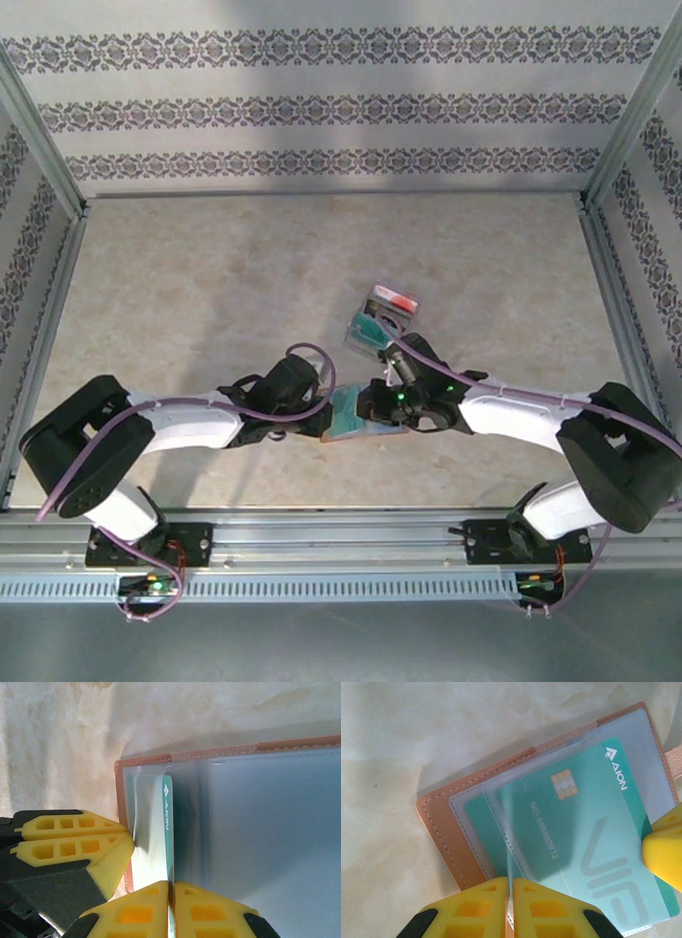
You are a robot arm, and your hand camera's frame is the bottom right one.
What left-right shift would put the TCP in line with the card holder at (442, 826) in cm?
left by 2.8 cm
Tell me the along-axis distance from the gripper's tips to the card holder at (442, 826). Report lengths in cm.
approx. 0.7 cm
My camera shows the card holder at (442, 826); should I move up or down in this frame to point straight at it?
up
